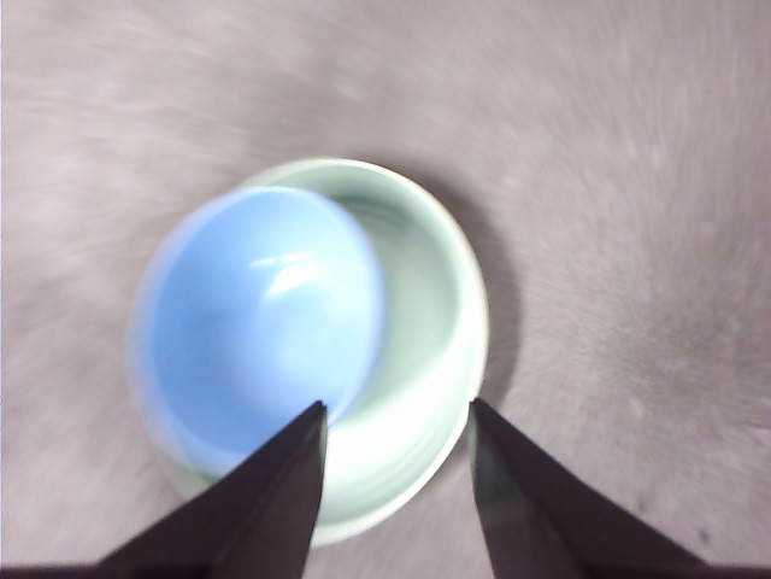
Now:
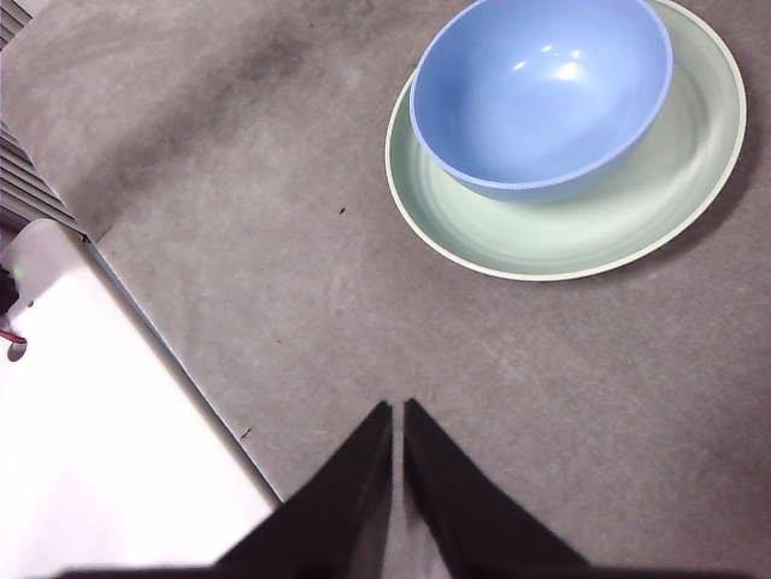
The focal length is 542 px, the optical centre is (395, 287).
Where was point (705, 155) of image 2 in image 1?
[465, 323]
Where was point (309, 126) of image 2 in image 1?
[89, 373]
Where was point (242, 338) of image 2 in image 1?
out of view
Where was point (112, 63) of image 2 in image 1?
out of view
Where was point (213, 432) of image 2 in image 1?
out of view
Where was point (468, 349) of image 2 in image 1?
out of view
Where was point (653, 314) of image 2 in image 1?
[468, 522]
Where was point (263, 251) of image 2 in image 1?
[76, 541]
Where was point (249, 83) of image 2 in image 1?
[23, 337]
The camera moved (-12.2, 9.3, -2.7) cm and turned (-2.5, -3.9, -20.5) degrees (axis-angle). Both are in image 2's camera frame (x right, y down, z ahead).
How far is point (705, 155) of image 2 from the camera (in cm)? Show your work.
Match in image 1: (465, 323)
Lens distortion: small
Corrected for the turn = (465, 323) rotated by (2.5, 3.9, 20.5) degrees = (489, 329)
Parallax in x = 489 - 705 = -216 px
Pixels from centre = 489 - 395 = 94 px
Depth = (focal length · move right - pixels from centre · move ahead) / parallax = (542 · (-12.2) - 94 · (-2.7)) / (-216) = (-6612.4 - (-253.8)) / (-216) = -6358.6 / (-216) = 29.4 cm
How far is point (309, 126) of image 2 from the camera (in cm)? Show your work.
Match in image 1: (89, 373)
Lens distortion: small
Corrected for the turn = (89, 373) rotated by (2.5, 3.9, 20.5) degrees = (130, 245)
Parallax in x = 130 - 309 = -179 px
Pixels from centre = 130 - 395 = -265 px
Depth = (focal length · move right - pixels from centre · move ahead) / parallax = (542 · (-12.2) - (-265) · (-2.7)) / (-179) = (-6612.4 - 715.5) / (-179) = -7327.9 / (-179) = 40.9 cm
